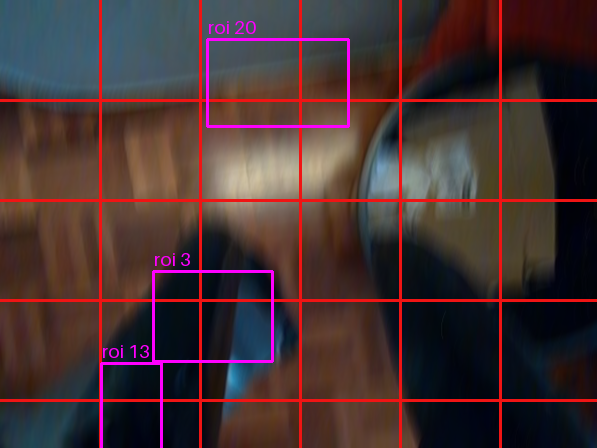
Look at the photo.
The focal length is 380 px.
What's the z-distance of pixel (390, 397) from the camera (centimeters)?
Pixel (390, 397) sits about 65.4 cm away.
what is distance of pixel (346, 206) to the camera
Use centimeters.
The camera is 62.8 cm from pixel (346, 206).
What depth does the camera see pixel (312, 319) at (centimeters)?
Maybe 64.3 cm.
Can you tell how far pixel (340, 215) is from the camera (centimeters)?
Its depth is about 62.9 cm.
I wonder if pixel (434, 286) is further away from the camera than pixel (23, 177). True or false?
False
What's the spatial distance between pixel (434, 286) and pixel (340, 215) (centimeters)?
55.9 cm or so.
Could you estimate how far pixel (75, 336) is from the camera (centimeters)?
64.1 cm or so.
